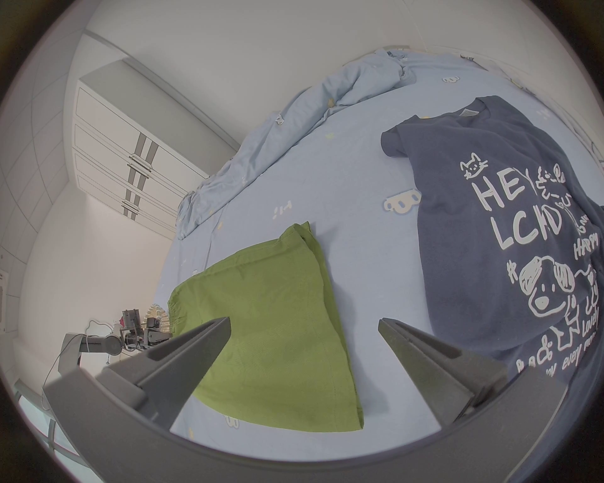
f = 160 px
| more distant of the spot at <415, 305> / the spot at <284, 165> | the spot at <284, 165> |
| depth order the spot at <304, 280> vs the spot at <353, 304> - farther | the spot at <304, 280> |
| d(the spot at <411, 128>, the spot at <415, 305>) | 0.234m |
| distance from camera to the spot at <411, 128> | 0.177m |
